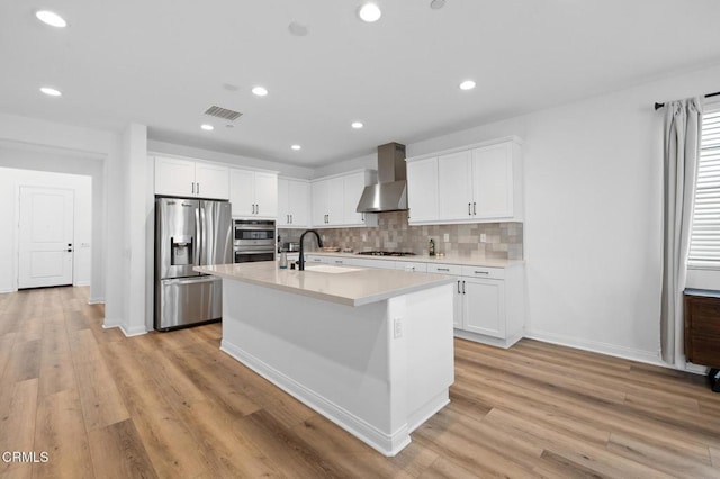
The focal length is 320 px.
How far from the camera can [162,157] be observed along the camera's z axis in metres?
4.25

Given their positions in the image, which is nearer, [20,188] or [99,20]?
[99,20]

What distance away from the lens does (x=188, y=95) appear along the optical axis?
3.14 m

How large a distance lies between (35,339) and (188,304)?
63.7 inches

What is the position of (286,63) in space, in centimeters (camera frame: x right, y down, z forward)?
(-59, -142, 260)

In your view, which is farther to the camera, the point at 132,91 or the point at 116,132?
the point at 116,132

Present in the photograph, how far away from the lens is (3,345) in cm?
350

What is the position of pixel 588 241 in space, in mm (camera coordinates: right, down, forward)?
(2356, 17, 3314)

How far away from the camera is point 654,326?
9.64 feet

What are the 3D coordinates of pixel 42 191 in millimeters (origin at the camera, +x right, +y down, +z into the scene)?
(-7165, -1078, 7262)

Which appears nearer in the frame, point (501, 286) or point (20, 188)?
point (501, 286)

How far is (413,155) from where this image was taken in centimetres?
495

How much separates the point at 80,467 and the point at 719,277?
4636 mm

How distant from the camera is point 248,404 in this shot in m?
2.31

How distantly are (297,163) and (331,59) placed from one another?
3.87 meters

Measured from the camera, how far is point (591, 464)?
5.45 ft

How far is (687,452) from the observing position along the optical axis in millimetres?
1752

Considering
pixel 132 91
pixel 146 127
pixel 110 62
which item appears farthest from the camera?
pixel 146 127

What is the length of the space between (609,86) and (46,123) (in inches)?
239

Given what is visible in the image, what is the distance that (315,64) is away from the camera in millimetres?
2615

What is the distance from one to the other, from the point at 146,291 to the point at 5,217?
5.56 metres

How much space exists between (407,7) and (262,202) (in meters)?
3.90

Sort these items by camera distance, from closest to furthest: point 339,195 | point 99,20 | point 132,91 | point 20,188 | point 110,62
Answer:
point 99,20 → point 110,62 → point 132,91 → point 339,195 → point 20,188
